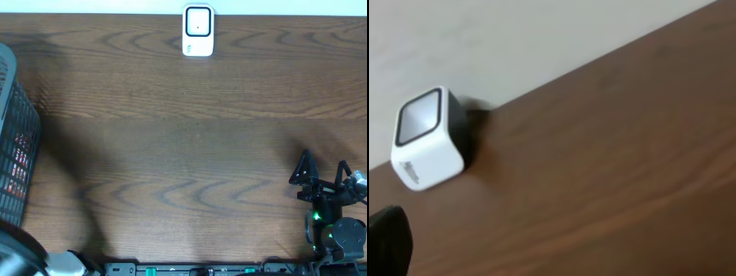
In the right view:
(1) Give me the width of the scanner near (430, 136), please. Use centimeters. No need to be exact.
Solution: Maybe 12 cm.
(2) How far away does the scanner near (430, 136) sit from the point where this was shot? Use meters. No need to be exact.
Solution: Close to 0.49 m.
